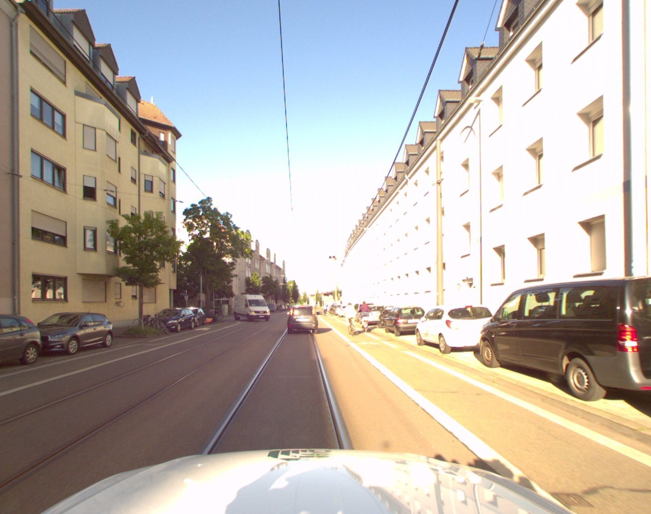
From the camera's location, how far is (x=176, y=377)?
7.85 m

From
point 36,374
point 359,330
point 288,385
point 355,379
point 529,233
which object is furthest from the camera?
point 359,330

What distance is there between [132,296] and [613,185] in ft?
85.4

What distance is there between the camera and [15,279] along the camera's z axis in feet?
49.2

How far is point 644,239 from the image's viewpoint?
9787 mm

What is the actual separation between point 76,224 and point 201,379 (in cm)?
1650

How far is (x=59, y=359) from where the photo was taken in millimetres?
11663

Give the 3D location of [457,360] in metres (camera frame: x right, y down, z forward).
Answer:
(3.52, 2.77, 10.58)

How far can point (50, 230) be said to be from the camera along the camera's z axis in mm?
17695

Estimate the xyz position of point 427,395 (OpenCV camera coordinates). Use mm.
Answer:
(1728, 2352, 6575)

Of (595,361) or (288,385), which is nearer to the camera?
(595,361)

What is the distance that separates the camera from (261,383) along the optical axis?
7.25m

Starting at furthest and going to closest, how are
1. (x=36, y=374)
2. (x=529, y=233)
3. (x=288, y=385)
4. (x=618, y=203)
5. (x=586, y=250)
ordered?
(x=529, y=233), (x=586, y=250), (x=618, y=203), (x=36, y=374), (x=288, y=385)

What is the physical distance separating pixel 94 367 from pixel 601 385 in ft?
35.3

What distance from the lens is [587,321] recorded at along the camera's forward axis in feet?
20.2

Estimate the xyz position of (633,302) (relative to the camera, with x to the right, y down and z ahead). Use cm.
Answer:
(410, 64, 554)

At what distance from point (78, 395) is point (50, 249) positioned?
47.5 feet

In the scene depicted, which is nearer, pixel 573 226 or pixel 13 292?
pixel 573 226

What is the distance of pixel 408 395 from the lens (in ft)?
21.5

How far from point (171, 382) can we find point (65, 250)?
15.1m

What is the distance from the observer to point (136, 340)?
18.1 m

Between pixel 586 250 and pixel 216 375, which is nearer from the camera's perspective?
pixel 216 375

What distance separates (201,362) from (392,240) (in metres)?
27.1
